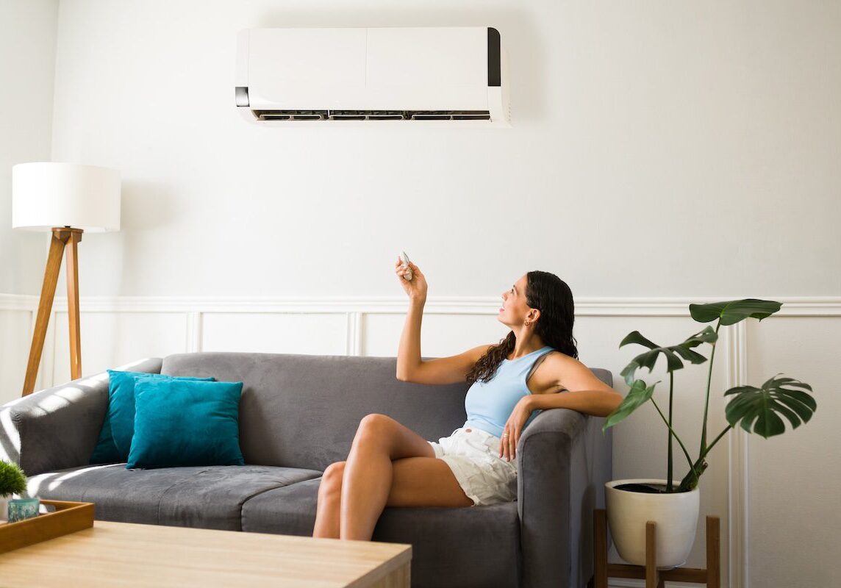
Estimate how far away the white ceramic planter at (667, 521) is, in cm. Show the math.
Opposite edges: (607, 514), (699, 514)
True size ≈ 25.3 cm
Size in pixels = 699 - 607 = 92 px
Focal length ≈ 800 px
Depth = focal length * true size / size in pixels = 800 * 25.3 / 92 = 220.0 cm
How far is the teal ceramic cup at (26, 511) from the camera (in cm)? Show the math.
Opposite edges: (7, 508), (40, 508)
True size ≈ 6.6 cm
Size in pixels = 40 - 7 = 33 px
Depth = focal length * true size / size in pixels = 800 * 6.6 / 33 = 160.0 cm
